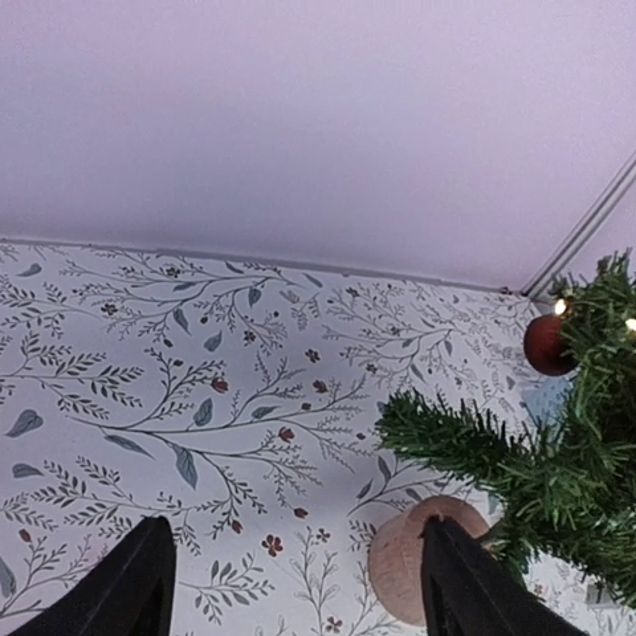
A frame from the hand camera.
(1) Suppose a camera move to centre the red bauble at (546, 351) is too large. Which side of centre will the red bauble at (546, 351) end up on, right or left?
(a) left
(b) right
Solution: (a)
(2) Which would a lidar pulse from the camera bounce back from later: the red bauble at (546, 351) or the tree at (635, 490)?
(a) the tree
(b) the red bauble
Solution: (b)
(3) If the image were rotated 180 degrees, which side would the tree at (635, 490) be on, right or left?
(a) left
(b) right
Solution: (a)
